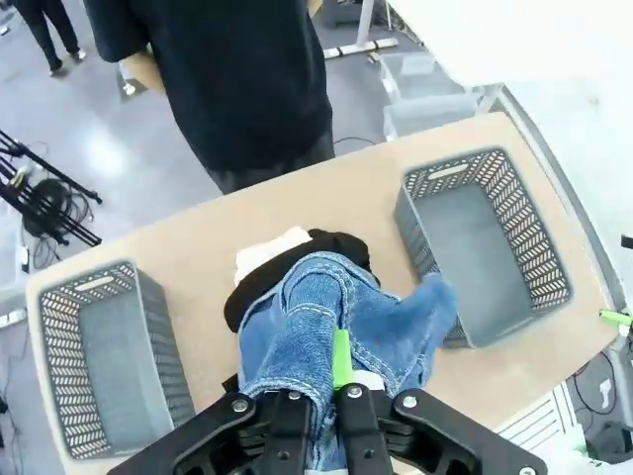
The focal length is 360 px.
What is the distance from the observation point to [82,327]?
587 millimetres

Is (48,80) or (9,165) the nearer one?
(9,165)

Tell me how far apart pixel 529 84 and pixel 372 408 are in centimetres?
220.3

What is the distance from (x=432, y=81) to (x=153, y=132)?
5.301ft

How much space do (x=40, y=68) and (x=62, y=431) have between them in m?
3.05

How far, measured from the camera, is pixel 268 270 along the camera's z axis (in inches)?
21.10

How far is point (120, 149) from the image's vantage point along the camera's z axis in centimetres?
176.1

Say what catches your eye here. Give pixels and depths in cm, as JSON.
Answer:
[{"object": "denim", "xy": [326, 321], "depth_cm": 13.1}]

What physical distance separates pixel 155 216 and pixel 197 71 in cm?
122.9

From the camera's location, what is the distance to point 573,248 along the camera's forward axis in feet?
2.06

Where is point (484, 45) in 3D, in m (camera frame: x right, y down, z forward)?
(0.493, -0.564, 0.848)

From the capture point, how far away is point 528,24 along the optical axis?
91.6 cm

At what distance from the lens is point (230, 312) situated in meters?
0.54

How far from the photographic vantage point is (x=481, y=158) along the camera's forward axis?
58.6cm

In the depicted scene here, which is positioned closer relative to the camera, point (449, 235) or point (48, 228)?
point (449, 235)

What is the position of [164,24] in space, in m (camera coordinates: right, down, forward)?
(-0.228, -0.330, 0.446)

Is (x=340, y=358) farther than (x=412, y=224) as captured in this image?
No

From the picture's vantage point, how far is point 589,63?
1178 mm
